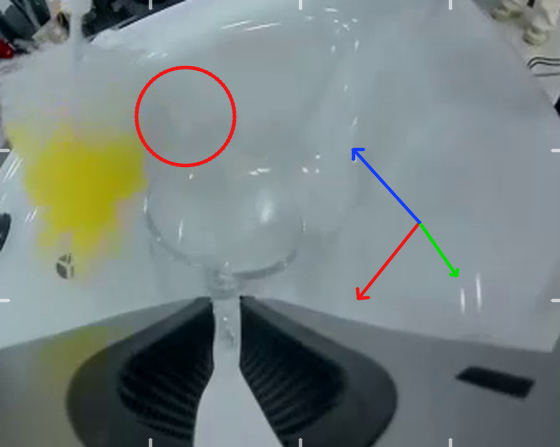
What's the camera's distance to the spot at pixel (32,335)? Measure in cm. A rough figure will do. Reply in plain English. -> The camera sees the spot at pixel (32,335) at a depth of 11 cm.
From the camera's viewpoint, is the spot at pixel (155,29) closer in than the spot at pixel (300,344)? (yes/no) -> No.
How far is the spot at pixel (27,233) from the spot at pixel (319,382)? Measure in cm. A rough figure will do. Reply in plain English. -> Straight-line distance, the spot at pixel (27,233) to the spot at pixel (319,382): 20 cm.
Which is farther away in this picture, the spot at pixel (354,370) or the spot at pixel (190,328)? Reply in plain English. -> Measured from the camera, the farther of the spot at pixel (354,370) and the spot at pixel (190,328) is the spot at pixel (190,328).
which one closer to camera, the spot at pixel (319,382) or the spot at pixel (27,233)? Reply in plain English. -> In the depth comparison of the spot at pixel (319,382) and the spot at pixel (27,233), the closer one is the spot at pixel (319,382).
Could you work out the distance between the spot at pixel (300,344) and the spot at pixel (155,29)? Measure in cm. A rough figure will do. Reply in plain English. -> Between the spot at pixel (300,344) and the spot at pixel (155,29), the distance is 30 cm.
